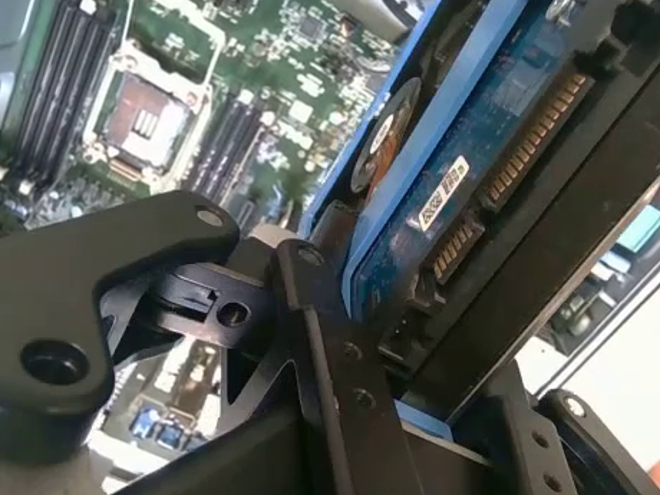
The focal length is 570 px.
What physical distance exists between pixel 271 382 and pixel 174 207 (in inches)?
1.48

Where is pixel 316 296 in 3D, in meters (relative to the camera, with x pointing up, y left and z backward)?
(-0.009, 0.002, -0.104)

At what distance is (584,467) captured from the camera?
10.4cm

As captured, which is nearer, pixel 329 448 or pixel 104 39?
pixel 329 448

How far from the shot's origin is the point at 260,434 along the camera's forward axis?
7.9 centimetres

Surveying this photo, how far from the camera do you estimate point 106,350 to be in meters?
0.073

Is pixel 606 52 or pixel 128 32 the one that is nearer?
pixel 606 52

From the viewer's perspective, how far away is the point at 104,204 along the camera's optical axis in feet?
1.595

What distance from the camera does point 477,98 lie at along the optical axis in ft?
0.372

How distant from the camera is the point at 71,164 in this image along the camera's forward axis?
47.3cm

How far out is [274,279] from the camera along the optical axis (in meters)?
0.112

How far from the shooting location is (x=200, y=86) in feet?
1.438

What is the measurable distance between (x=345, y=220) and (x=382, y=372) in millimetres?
67

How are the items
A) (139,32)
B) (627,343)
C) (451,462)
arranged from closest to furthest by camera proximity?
1. (451,462)
2. (139,32)
3. (627,343)

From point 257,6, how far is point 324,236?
0.315 meters

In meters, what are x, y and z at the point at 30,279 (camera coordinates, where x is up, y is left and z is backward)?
(-0.004, 0.040, -0.078)

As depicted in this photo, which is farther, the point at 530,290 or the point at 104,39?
the point at 104,39

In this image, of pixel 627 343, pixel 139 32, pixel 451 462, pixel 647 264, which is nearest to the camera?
pixel 451 462

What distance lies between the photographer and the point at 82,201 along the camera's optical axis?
0.486 meters

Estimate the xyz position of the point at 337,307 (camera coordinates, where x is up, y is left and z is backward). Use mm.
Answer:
(-11, -2, -103)

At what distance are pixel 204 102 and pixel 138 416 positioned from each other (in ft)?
0.783

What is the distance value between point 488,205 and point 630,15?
35 millimetres

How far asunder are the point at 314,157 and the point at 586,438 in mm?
372
